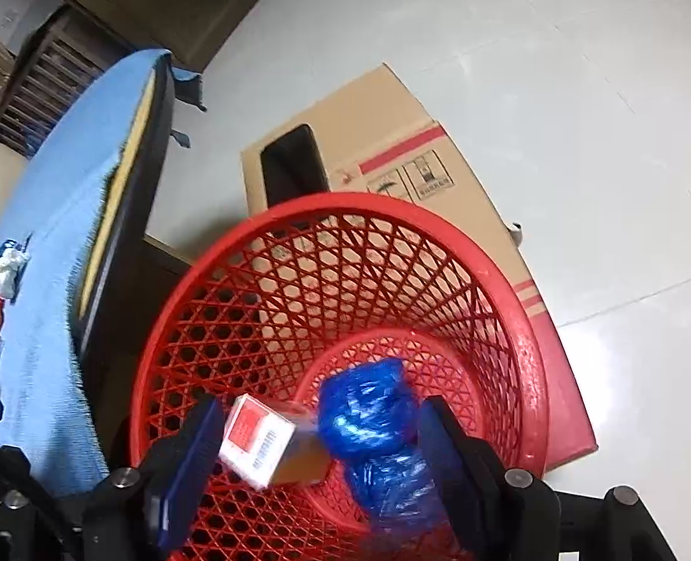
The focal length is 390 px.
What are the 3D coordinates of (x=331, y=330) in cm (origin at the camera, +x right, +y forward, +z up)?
(-1.0, 29.2, -3.7)

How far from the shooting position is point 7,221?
0.550m

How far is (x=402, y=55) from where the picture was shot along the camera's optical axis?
1132 mm

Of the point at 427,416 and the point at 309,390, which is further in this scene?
the point at 309,390

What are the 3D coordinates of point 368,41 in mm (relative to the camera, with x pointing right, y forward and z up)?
(101, 1252, 887)

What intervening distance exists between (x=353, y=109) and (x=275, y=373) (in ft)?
0.982

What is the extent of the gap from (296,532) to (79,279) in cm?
23.0

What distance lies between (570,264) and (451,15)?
3.268 feet

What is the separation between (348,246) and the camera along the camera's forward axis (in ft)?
0.738

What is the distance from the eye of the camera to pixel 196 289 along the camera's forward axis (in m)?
0.226

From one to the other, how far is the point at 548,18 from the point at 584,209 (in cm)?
73.2

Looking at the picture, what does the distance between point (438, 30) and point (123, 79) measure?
1109 millimetres

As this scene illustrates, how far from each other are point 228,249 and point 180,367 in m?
0.087

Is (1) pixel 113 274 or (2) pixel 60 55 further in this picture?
(2) pixel 60 55

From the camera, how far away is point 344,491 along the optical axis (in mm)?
252

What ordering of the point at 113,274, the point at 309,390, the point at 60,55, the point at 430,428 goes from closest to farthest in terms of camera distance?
the point at 430,428 < the point at 113,274 < the point at 309,390 < the point at 60,55

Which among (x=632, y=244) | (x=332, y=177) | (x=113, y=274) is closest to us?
(x=113, y=274)

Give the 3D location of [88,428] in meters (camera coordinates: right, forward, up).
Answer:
(-0.152, 0.183, -0.088)

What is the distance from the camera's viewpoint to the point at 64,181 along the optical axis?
0.344m

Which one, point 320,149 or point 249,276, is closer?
point 249,276

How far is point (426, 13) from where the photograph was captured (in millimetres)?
1171

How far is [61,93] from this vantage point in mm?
1644

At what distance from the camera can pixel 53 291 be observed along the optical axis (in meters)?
0.238
